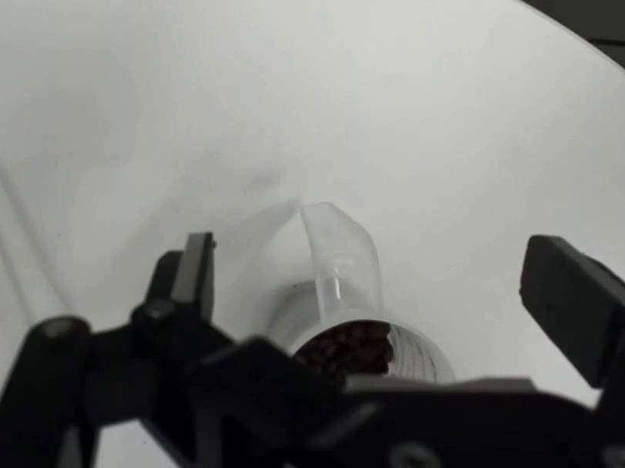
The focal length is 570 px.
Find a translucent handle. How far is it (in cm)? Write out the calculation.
Location: (342, 246)
Edge pixels: (314, 263), (376, 252)
Apparent size = √((376 - 314)² + (263 - 252)²) = 63 px
True size ≈ 3.6 cm
Depth = focal length · true size / apparent size = 570 · 3.6 / 63 = 32.6 cm
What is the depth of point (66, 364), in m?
0.098
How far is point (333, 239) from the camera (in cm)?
31.5
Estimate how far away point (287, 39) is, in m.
0.306
